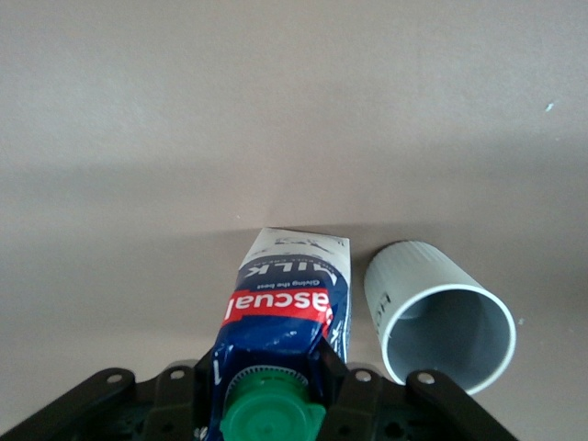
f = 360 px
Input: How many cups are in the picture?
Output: Just one.
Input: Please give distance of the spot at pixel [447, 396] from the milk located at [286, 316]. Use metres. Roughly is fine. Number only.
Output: 0.06
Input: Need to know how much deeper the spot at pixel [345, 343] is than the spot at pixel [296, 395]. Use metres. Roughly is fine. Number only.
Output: 0.05
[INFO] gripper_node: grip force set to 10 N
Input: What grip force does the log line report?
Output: The log reports a grip force of 10 N.
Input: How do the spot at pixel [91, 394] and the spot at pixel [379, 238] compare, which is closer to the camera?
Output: spot at pixel [91, 394]
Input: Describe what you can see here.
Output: A dark gripper is around a blue and white milk carton with a green cap, and a white cup lies on its side next to it on a plain pale surface.
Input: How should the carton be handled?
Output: Grip it gently by its sides so it isn't crushed, and keep it upright in case it's open.
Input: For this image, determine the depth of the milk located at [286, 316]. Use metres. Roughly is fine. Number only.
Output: 0.14
